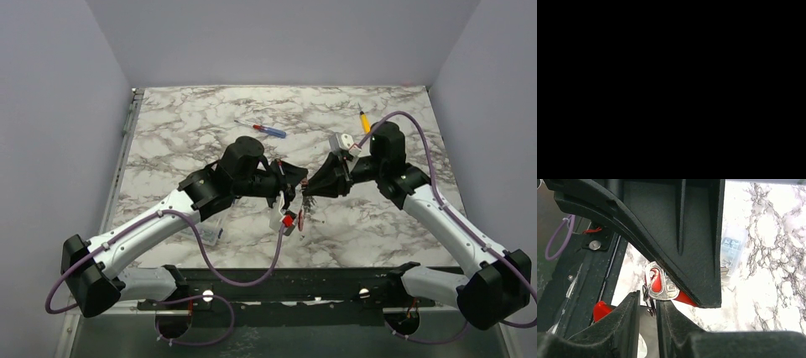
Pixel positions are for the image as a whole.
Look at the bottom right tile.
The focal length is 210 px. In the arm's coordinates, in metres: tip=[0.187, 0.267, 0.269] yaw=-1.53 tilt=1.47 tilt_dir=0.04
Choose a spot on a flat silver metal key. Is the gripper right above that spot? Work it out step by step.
Flat silver metal key: pixel (661, 287)
Where the gripper would land: (648, 297)
Gap right in the image ≈ 0.009 m
Gap up in the image ≈ -0.008 m, ignoring height (the point only appears above the landing spot because of the viewpoint)
Image right, in the arm's axes = (cos(yaw), sin(yaw)) = (cos(-1.53), sin(-1.53)) = (0.041, -0.999)
Image up, in the arm's axes = (-sin(yaw), cos(yaw)) = (0.999, 0.041)
Move = gap right × image right + gap up × image up = 0.009 × (0.041, -0.999) + (-0.008) × (0.999, 0.041) = (-0.008, -0.009) m
New position = tip + move = (0.187, 0.267) + (-0.008, -0.009) = (0.179, 0.258) m
Distance to move = √((-0.008)² + (-0.009)²) = 0.012 m
Lined up (within 0.02 m)? 0.012 < 0.02, so yes
